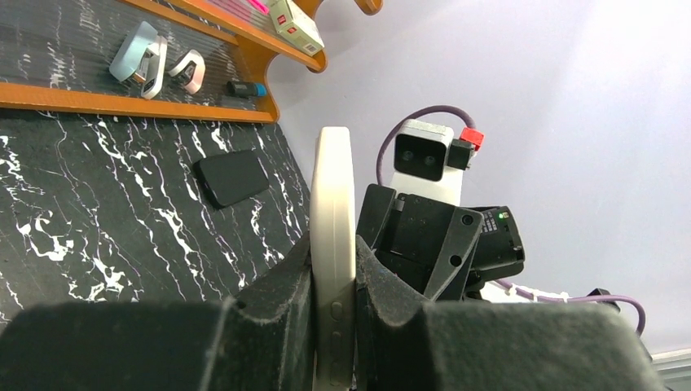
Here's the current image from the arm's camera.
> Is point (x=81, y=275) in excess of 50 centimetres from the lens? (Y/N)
N
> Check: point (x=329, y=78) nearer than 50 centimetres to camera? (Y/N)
N
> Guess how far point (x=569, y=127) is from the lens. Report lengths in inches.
25.4 inches
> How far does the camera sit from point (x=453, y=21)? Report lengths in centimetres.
66.9 centimetres
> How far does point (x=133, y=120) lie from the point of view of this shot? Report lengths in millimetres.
422 millimetres
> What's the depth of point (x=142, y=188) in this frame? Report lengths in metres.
0.398 metres
